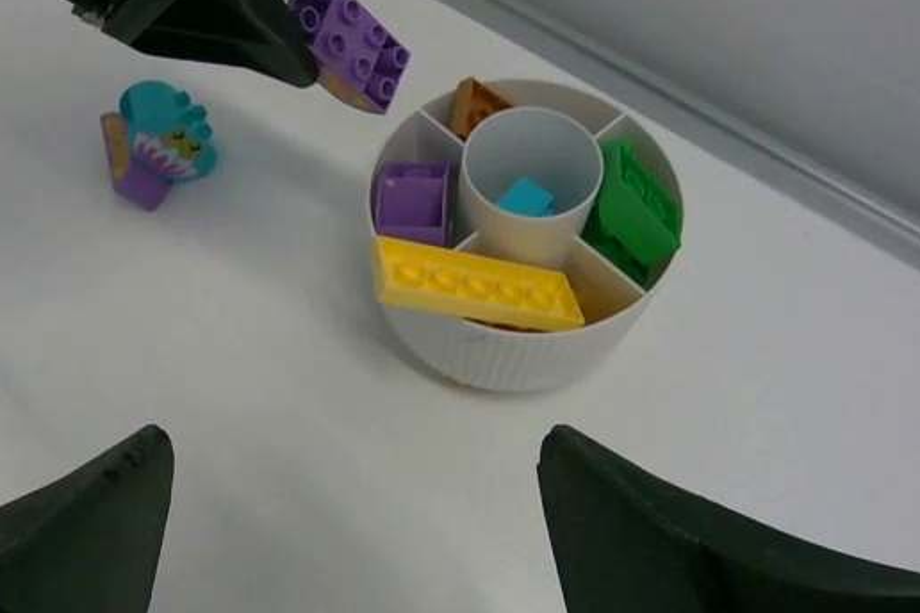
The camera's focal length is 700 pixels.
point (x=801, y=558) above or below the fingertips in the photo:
below
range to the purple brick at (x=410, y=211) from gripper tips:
0.198 metres
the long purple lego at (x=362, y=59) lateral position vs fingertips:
right by 0.006 metres
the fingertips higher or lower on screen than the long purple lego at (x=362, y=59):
lower
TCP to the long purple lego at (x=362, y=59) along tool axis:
0.202 metres
